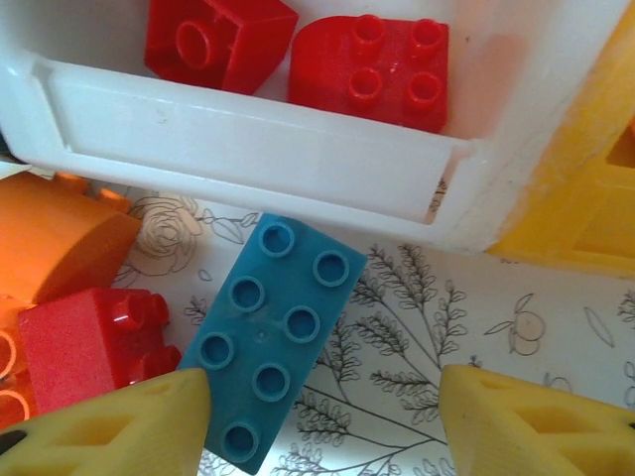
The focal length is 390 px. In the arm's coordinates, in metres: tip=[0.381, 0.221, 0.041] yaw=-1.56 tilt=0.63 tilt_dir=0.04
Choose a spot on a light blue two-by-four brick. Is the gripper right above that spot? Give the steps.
Light blue two-by-four brick: pixel (268, 342)
Where the gripper would land: (326, 369)
Error right in the image ≈ -0.014 m
Error up in the image ≈ 0.010 m
Image right, in the arm's axes = (cos(yaw), sin(yaw)) = (cos(-1.56), sin(-1.56)) = (0.011, -1.000)
Image up, in the arm's axes = (-sin(yaw), cos(yaw)) = (1.000, 0.011)
Move = error right × image right + error up × image up = -0.014 × (0.011, -1.000) + 0.010 × (1.000, 0.011) = (0.010, 0.014) m
Target = tip + move = (0.381, 0.221) + (0.010, 0.014) = (0.391, 0.235) m
Distance to move = √(0.010² + 0.014²) = 0.017 m
Lined up (within 0.02 m)? 0.017 < 0.02, so yes
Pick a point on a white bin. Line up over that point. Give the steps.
White bin: pixel (248, 129)
Where the gripper would land: (326, 369)
Error right in the image ≈ -0.015 m
Error up in the image ≈ 0.057 m
Image right, in the arm's axes = (cos(yaw), sin(yaw)) = (cos(-1.56), sin(-1.56)) = (0.011, -1.000)
Image up, in the arm's axes = (-sin(yaw), cos(yaw)) = (1.000, 0.011)
Move = error right × image right + error up × image up = -0.015 × (0.011, -1.000) + 0.057 × (1.000, 0.011) = (0.057, 0.016) m
Target = tip + move = (0.381, 0.221) + (0.057, 0.016) = (0.438, 0.237) m
Distance to move = √(0.057² + 0.016²) = 0.059 m
Already lined up (within 0.02 m)? 0.059 ≥ 0.02, so no
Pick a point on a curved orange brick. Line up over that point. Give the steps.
Curved orange brick: pixel (60, 238)
Where the gripper would land: (326, 369)
Error right in the image ≈ -0.067 m
Error up in the image ≈ 0.037 m
Image right, in the arm's axes = (cos(yaw), sin(yaw)) = (cos(-1.56), sin(-1.56)) = (0.011, -1.000)
Image up, in the arm's axes = (-sin(yaw), cos(yaw)) = (1.000, 0.011)
Move = error right × image right + error up × image up = -0.067 × (0.011, -1.000) + 0.037 × (1.000, 0.011) = (0.036, 0.067) m
Target = tip + move = (0.381, 0.221) + (0.036, 0.067) = (0.417, 0.288) m
Distance to move = √(0.036² + 0.067²) = 0.076 m
Already lined up (within 0.02 m)? 0.076 ≥ 0.02, so no
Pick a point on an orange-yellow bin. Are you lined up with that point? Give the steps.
Orange-yellow bin: pixel (585, 188)
Where the gripper would land: (326, 369)
Error right in the image ≈ 0.054 m
Error up in the image ≈ 0.040 m
Image right, in the arm's axes = (cos(yaw), sin(yaw)) = (cos(-1.56), sin(-1.56)) = (0.011, -1.000)
Image up, in the arm's axes = (-sin(yaw), cos(yaw)) = (1.000, 0.011)
Move = error right × image right + error up × image up = 0.054 × (0.011, -1.000) + 0.040 × (1.000, 0.011) = (0.041, -0.054) m
Target = tip + move = (0.381, 0.221) + (0.041, -0.054) = (0.422, 0.167) m
Distance to move = √(0.041² + (-0.054)²) = 0.068 m
Lined up (within 0.02 m)? 0.068 ≥ 0.02, so no
